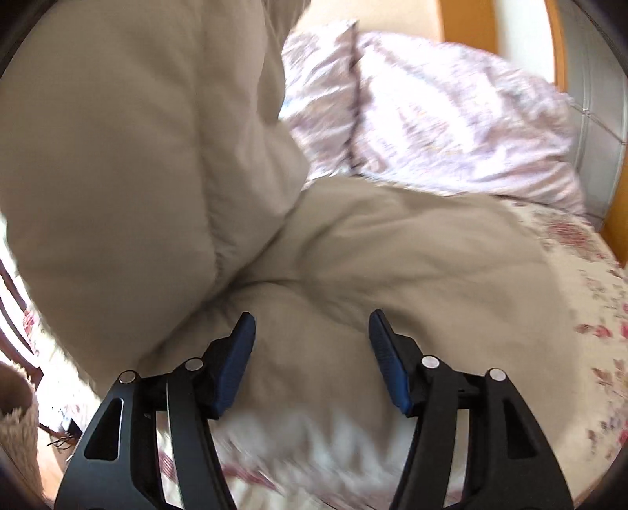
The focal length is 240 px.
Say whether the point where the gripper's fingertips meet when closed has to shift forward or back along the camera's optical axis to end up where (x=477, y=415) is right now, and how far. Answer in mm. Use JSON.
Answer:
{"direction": "back", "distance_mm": 80}

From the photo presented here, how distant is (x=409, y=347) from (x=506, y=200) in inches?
16.81

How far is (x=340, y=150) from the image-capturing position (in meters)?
0.411

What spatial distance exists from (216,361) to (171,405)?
2.5cm

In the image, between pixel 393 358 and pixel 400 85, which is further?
pixel 400 85

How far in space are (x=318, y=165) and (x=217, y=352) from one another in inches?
15.14

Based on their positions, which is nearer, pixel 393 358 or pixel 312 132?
pixel 393 358

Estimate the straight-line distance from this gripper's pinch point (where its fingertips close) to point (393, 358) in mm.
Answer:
58

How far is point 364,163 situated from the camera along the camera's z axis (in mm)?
415

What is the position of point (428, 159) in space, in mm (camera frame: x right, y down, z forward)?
(203, -170, 369)

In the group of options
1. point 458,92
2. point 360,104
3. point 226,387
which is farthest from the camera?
point 360,104

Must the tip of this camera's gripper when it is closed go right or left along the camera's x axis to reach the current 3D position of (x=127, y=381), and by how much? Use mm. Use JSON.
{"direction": "left", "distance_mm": 62}

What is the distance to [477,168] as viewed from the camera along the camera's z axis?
0.341m

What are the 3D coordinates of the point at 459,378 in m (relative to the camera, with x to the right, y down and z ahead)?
(0.049, 0.042, 0.063)

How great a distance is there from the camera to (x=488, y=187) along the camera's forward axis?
0.339m

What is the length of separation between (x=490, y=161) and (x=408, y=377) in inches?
17.33

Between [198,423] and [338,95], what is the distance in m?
0.486

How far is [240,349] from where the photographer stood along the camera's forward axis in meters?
0.087

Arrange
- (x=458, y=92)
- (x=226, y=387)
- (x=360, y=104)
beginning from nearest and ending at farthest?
(x=226, y=387), (x=458, y=92), (x=360, y=104)

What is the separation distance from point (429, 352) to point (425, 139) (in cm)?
39.1

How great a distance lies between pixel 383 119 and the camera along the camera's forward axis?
377 mm

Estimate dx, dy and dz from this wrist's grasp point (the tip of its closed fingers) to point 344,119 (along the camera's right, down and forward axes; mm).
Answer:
(57, -294, 273)

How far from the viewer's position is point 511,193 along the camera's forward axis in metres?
0.324

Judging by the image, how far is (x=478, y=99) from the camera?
0.288 metres

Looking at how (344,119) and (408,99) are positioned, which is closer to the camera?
(408,99)

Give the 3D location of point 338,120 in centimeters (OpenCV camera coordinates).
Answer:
(4.7, -25.2, 40.0)

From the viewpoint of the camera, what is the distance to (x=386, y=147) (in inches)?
15.35
